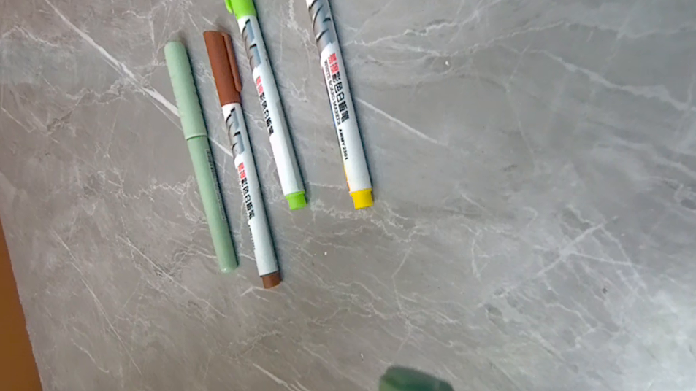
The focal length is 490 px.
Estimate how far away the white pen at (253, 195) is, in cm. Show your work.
Actual span ≈ 14.1 cm
Edge pixels: (216, 31), (274, 286)
Span in the image = sqrt((274 - 216)^2 + (286 - 31)^2) = 262 px
Distance = focal length * actual span / span in the image = 490 * 14.1 / 262 = 26.4 cm
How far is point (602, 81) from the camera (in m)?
0.168
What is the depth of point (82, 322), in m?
0.475
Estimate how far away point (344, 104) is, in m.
0.230
